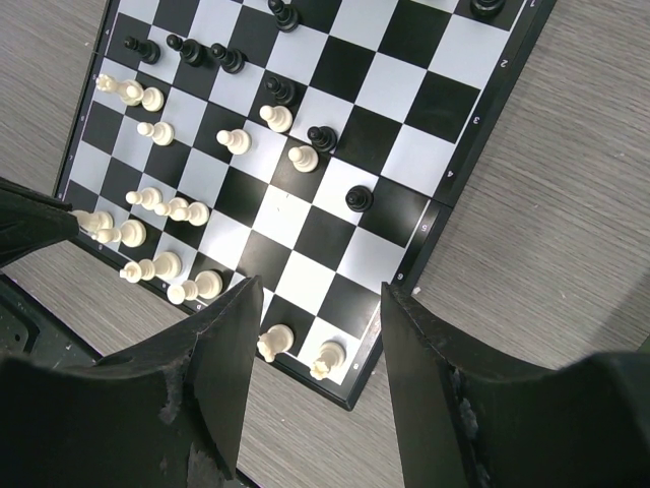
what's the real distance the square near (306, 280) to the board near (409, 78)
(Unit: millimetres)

around 133 mm

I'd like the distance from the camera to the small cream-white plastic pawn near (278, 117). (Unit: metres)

around 0.236 m

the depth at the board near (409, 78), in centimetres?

around 22.2 cm

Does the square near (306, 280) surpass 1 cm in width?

yep

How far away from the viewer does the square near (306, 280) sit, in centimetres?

around 25.0 cm

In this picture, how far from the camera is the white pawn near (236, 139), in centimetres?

around 24.5 cm

